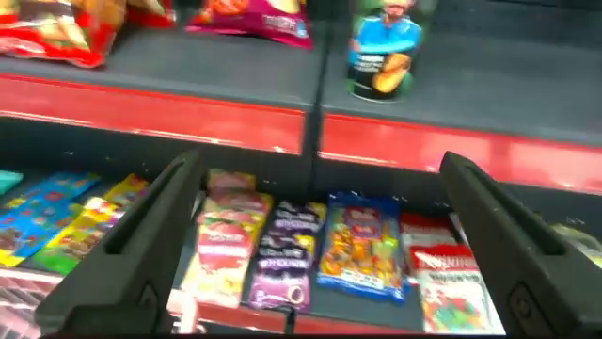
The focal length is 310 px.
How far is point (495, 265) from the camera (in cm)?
8.9
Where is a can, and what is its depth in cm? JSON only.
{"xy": [389, 20], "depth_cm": 23.9}
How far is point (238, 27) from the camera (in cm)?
39.1
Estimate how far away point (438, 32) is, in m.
0.486
